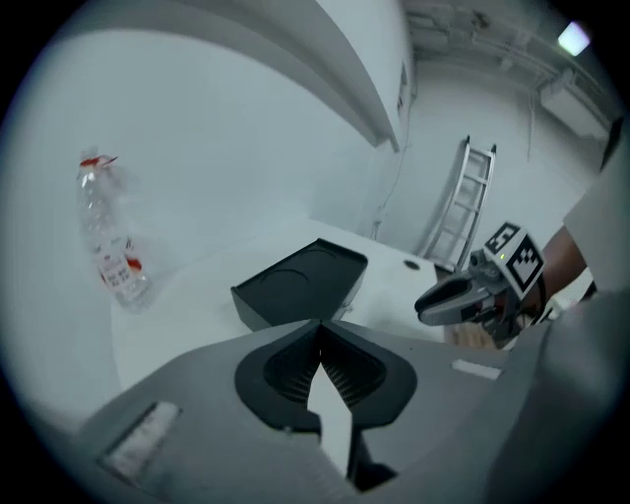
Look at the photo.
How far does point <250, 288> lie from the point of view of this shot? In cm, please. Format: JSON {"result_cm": 21.3}
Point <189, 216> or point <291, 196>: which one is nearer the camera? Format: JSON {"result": "point <189, 216>"}
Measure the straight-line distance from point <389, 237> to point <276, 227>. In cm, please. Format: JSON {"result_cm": 182.3}
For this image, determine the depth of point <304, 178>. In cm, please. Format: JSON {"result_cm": 60.2}
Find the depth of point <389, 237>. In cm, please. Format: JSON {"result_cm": 196.5}
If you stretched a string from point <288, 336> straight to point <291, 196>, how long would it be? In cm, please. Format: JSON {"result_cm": 58.3}
